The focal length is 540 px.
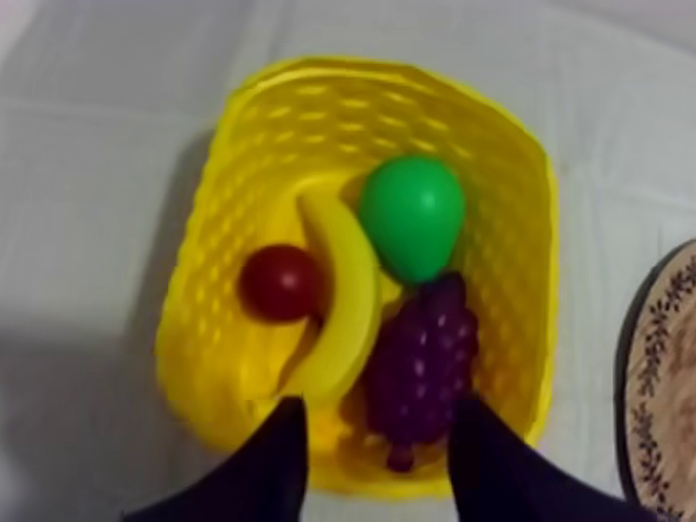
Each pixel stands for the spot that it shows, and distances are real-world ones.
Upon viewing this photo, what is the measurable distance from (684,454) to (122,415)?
39.8 cm

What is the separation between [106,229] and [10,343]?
0.377 feet

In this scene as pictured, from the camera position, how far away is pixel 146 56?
1.426 ft

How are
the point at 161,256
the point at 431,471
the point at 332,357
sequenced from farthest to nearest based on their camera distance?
the point at 161,256, the point at 332,357, the point at 431,471

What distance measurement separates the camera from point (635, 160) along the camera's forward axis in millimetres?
428

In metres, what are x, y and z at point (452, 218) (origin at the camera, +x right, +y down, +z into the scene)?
(0.065, -0.027, 0.334)

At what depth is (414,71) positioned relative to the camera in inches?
12.08

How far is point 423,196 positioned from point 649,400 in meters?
0.220

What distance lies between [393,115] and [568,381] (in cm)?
22.0

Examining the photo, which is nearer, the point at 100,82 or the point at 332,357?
the point at 332,357

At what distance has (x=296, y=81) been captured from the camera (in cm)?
30.6

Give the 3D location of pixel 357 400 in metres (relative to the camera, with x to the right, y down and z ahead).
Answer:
(0.005, 0.082, 0.311)

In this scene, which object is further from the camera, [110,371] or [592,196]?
[592,196]

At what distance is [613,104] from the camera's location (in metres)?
0.449

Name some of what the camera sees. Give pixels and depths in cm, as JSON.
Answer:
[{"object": "yellow basket", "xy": [514, 208], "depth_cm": 31.0}, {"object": "small red fruit", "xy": [281, 282], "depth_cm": 31.7}, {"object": "pear", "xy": [413, 215], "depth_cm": 32.6}, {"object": "banana", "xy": [343, 299], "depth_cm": 31.6}]

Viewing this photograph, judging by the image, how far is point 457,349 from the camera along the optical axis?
0.301 meters

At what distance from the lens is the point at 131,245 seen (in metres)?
0.372

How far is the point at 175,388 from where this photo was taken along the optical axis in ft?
0.767
